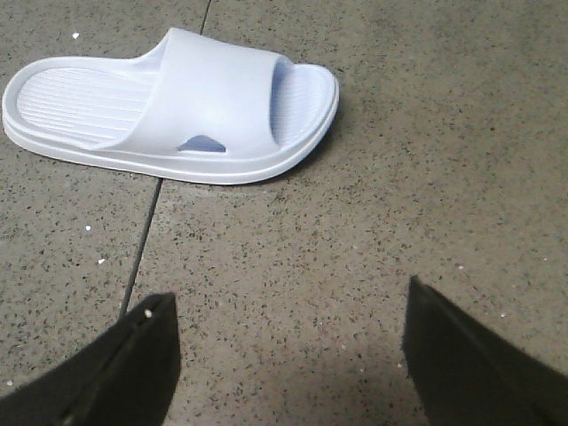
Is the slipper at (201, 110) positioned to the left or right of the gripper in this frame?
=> left
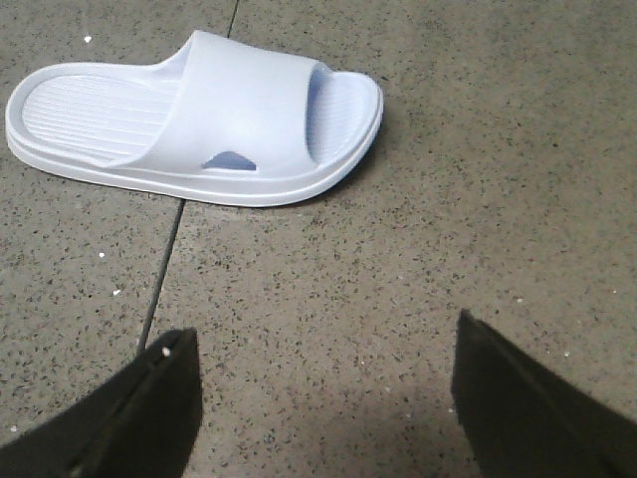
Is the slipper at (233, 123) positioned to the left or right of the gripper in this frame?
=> left
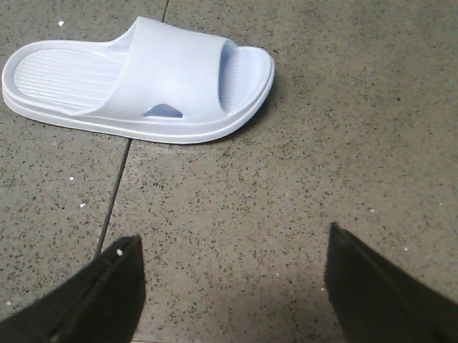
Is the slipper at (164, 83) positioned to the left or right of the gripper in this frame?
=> left
